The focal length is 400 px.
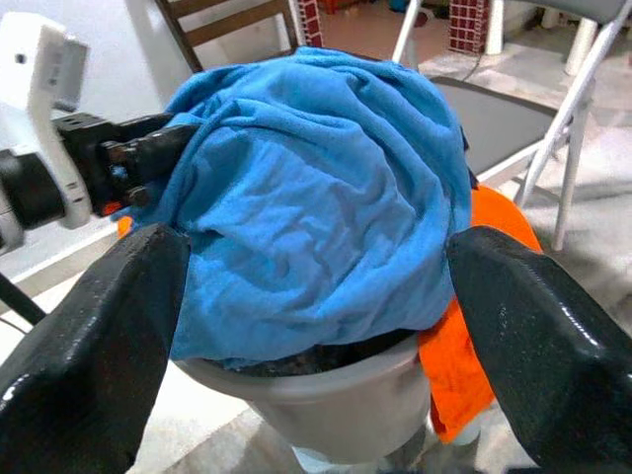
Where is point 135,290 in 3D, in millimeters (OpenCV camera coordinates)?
(-32, 10, 72)

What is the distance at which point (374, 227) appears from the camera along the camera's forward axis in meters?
0.234

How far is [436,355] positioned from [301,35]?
133.4cm

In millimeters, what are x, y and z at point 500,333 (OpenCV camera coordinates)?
(36, 19, 79)

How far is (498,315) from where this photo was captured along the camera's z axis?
3.14 inches

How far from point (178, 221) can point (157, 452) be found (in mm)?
830

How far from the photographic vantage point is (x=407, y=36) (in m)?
0.745

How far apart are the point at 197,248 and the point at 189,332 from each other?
0.166 ft

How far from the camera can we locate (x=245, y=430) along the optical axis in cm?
86.9

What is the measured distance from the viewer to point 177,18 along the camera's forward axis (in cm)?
113.5

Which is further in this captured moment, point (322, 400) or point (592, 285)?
point (592, 285)

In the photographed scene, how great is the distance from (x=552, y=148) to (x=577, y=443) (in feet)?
2.341

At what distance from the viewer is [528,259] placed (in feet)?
0.250

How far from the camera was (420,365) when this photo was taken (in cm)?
28.0

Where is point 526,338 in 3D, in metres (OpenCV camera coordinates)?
(0.037, 0.018, 0.070)

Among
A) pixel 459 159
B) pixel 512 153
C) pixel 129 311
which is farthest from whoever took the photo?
pixel 512 153

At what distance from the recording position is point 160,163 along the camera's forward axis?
0.252 metres

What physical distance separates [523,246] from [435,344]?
171 mm

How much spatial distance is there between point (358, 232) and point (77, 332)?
183 mm

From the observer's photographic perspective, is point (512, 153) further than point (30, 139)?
Yes

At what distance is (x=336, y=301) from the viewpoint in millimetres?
222

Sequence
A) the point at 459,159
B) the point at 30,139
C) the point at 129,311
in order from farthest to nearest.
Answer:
the point at 459,159 → the point at 30,139 → the point at 129,311

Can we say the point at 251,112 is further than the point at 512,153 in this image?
No
